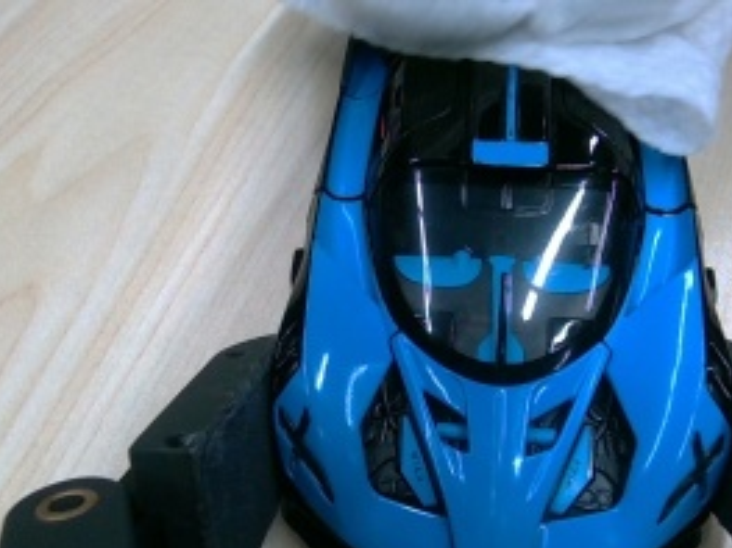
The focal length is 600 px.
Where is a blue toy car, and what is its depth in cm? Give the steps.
Pixel: (502, 363)
Edges: (291, 304), (729, 400)
Span in pixels = sqrt((729 - 291)^2 + (400 - 304)^2) = 448 px
Real span ≈ 6.0 cm
Depth = focal length * real span / span in pixels = 600 * 6.0 / 448 = 8.0 cm
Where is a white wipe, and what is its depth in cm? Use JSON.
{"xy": [641, 48], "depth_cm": 8.7}
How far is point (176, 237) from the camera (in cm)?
12.4
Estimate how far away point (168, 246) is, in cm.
12.3
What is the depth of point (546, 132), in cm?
8.5
